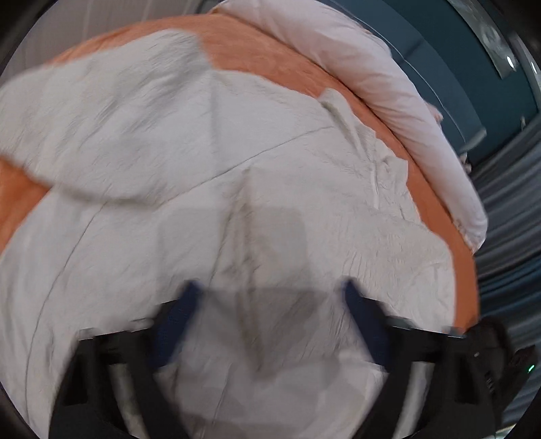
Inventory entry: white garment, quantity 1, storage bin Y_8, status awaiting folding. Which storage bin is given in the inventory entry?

The storage bin is Y_8.

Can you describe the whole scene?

A wrinkled white garment is spread over an orange surface, with one sleeve-like part reaching toward the upper left. Two dark, out-of-focus gripper fingers come in from the bottom, and a white strip of cloth runs along the far edge of the orange surface. Dark teal and grey shapes fill the upper right.

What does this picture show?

A crumpled white garment lies on an orange surface, with the blurred dark fingers of a gripper in front of it.

How far off is the point seen at (333, 101) from whoever took this picture? Roughly is fine.

approx. 11 inches

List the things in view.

White garment, orange surface, dark gripper fingers, white cloth strip, teal background item

